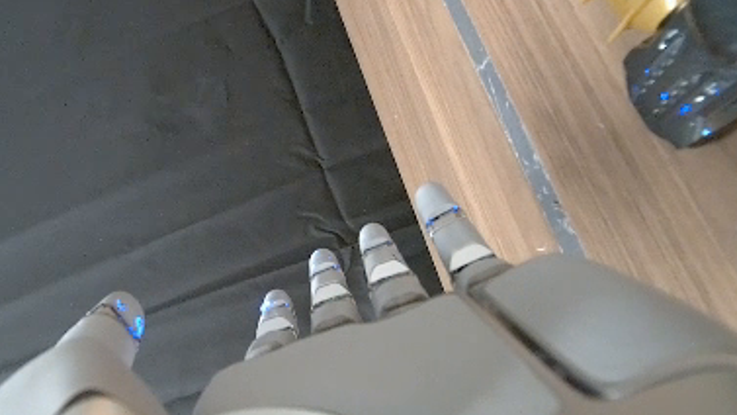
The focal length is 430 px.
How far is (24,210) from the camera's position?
0.530 metres

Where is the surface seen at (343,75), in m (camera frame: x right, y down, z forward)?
(-0.040, -0.168, 0.618)

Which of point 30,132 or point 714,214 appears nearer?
point 714,214

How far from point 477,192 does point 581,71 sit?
0.139 metres

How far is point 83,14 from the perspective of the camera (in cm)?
63.3

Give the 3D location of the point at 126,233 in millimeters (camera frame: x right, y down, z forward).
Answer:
(-326, 32, 528)

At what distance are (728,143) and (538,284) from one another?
0.105m

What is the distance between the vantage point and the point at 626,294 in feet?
0.231

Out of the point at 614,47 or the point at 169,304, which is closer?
the point at 614,47

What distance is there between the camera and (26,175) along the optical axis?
54.6 centimetres

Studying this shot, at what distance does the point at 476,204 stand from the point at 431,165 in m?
0.080

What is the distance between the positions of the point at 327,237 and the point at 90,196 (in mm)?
338

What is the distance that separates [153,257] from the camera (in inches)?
20.52

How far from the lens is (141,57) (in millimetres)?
611

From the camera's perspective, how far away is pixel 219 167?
0.567m

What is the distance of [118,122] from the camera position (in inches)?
22.72

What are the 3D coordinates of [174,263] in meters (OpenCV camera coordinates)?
(-0.251, 0.067, 0.522)

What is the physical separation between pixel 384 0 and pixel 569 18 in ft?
0.776

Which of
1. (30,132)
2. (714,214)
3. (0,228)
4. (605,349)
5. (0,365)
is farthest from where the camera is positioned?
(30,132)

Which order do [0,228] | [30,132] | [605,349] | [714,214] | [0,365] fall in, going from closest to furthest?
[605,349], [714,214], [0,365], [0,228], [30,132]

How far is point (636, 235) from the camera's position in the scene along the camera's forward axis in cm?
19.7

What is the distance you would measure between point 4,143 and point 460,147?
25.87 inches

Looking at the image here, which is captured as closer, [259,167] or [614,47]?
[614,47]
